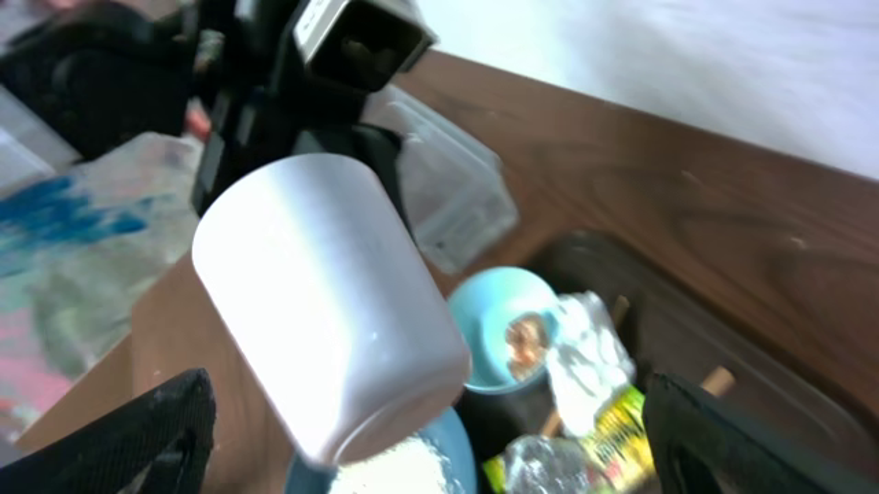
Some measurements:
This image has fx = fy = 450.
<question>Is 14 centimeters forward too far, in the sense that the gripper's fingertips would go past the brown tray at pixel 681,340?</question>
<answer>no</answer>
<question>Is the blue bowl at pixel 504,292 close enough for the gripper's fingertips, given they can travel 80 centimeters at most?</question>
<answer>yes</answer>
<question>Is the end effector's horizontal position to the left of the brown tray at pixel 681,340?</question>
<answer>yes</answer>
